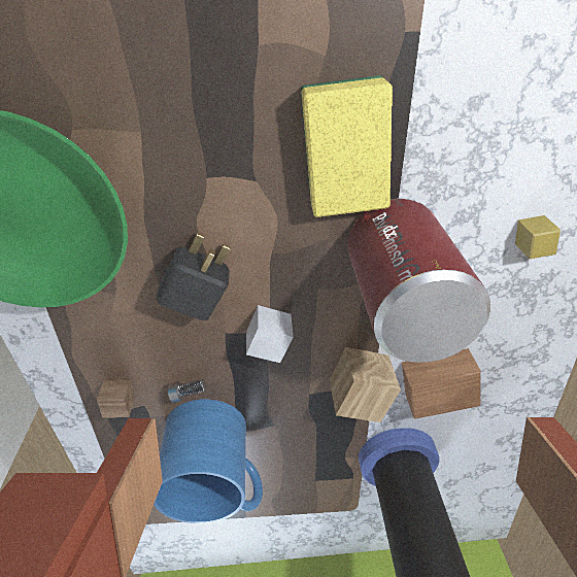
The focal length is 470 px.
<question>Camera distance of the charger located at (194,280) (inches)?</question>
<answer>Estimated at 14.1 inches.</answer>
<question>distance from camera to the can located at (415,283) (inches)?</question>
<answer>The depth is 10.9 inches.</answer>
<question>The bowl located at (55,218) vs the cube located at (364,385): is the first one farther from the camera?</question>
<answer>No</answer>
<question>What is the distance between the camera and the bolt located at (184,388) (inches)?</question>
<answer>I'd say 17.8 inches.</answer>
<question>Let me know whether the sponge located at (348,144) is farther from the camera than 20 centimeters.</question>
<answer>Yes</answer>
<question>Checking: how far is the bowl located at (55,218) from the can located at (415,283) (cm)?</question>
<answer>I get 26.5 centimeters.</answer>
